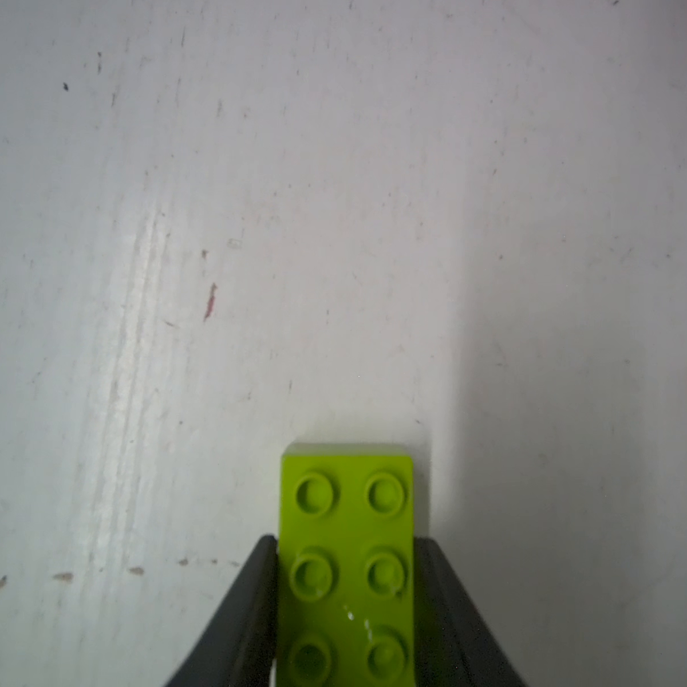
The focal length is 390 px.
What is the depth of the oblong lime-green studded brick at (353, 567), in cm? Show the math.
Real size ≈ 3.0 cm
Edge pixels: (279, 567), (411, 567)
Size in pixels = 411 - 279 = 132 px
Depth = focal length × real size / size in pixels = 390 × 3.0 / 132 = 8.9 cm
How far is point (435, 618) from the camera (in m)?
0.075
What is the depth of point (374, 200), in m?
0.121
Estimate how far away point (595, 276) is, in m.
0.126
